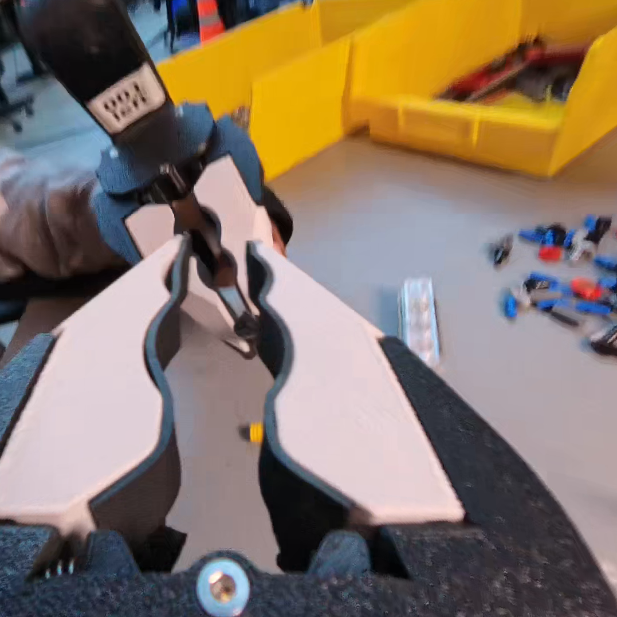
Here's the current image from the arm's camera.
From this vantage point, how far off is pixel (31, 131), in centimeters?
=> About 303.1 cm.
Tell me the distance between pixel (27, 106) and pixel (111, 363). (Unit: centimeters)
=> About 425.7 cm.
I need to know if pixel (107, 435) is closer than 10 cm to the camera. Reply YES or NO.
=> YES.
